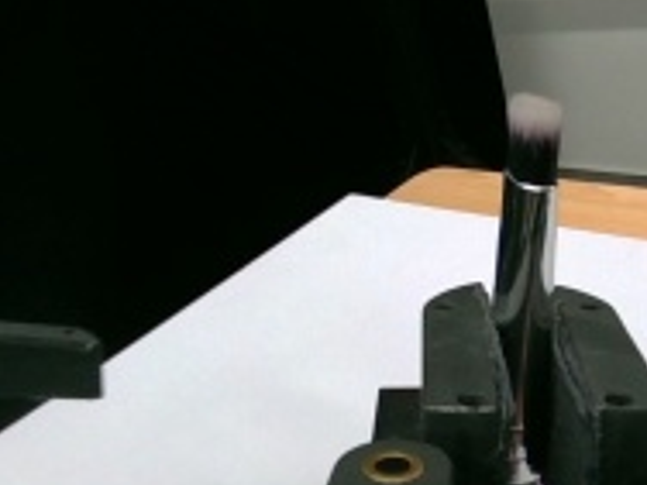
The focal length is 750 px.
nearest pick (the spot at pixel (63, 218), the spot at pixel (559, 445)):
the spot at pixel (559, 445)
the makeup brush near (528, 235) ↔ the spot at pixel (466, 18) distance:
146.2 cm
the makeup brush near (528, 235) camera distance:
8.9 cm
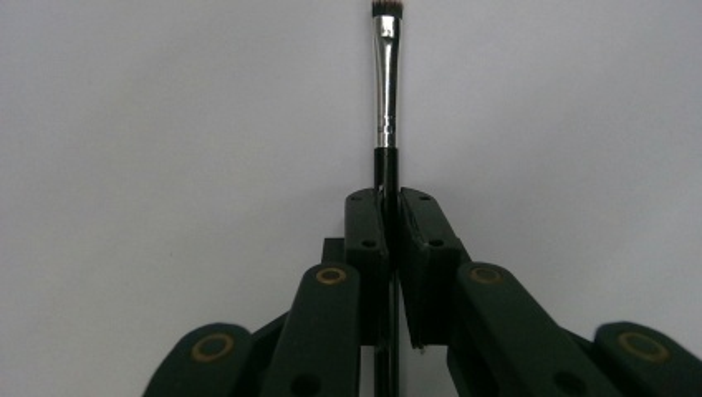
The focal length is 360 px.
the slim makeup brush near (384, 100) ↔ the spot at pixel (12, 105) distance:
12.1 cm
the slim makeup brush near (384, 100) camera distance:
10.9 cm
